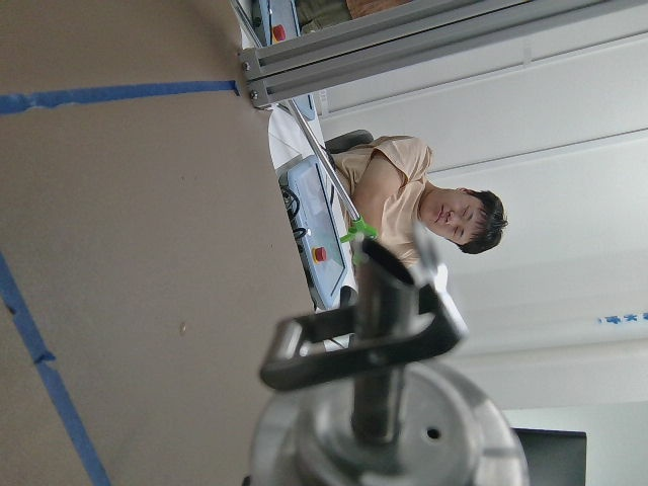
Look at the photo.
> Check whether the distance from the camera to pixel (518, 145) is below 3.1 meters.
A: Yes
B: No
A
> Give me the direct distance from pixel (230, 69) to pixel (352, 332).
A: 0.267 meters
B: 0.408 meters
B
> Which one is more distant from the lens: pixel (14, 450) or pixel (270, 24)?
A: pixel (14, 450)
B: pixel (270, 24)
B
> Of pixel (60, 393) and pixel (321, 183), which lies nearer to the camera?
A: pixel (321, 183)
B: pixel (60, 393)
B
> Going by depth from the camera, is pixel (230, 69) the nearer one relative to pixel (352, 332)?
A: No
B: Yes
A
